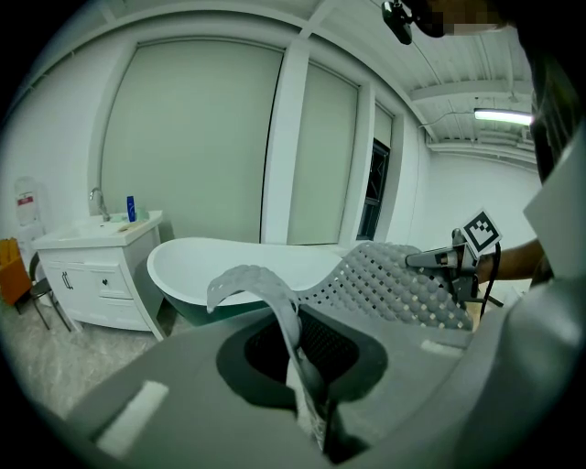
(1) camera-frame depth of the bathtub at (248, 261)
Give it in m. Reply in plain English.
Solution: Approximately 0.92 m.
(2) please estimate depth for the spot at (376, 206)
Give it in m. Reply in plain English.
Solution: Looks like 1.76 m.
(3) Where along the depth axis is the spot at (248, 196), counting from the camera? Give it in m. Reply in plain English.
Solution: It's roughly 1.07 m from the lens.
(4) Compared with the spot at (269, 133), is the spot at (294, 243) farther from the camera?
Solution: Yep.
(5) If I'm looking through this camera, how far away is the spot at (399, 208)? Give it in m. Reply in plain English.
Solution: Somewhere near 1.62 m.
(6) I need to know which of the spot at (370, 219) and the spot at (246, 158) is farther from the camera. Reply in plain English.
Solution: That would be the spot at (370, 219).
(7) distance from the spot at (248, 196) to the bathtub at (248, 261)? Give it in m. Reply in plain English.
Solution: They're about 0.52 m apart.
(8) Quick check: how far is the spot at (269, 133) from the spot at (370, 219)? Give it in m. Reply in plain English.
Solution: approx 1.70 m
